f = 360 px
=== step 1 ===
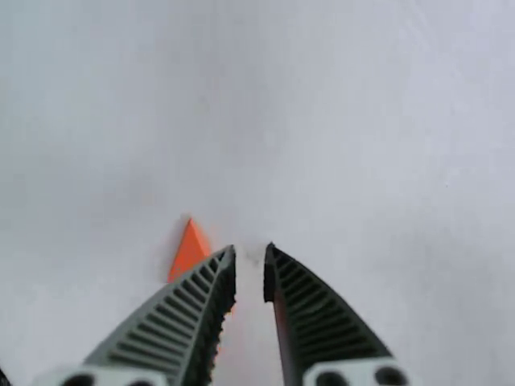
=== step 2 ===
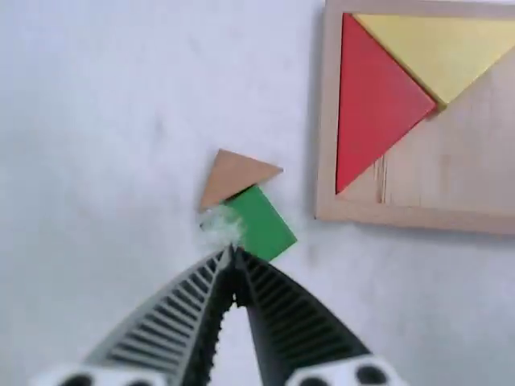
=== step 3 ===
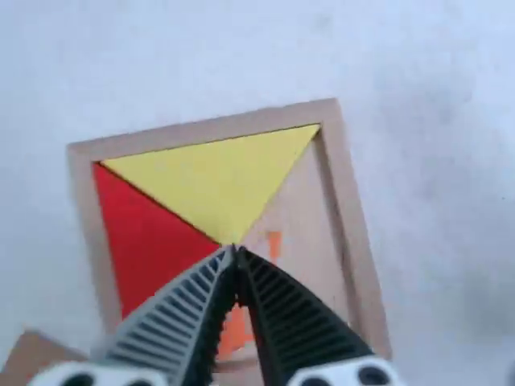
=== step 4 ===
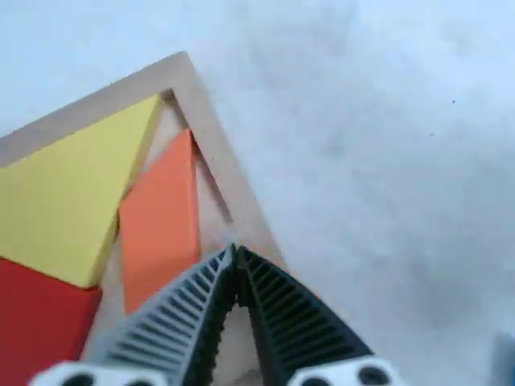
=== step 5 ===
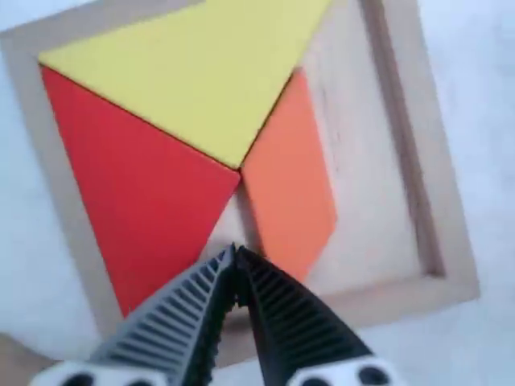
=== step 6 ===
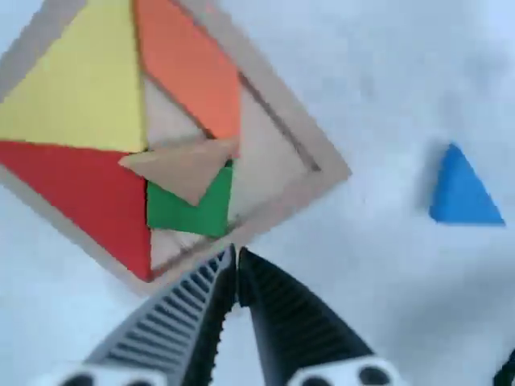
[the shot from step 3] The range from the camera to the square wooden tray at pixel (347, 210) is 16.2 centimetres.
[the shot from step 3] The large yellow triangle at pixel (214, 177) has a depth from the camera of 15.8 centimetres.
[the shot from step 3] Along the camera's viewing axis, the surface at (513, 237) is 16.2 centimetres out.
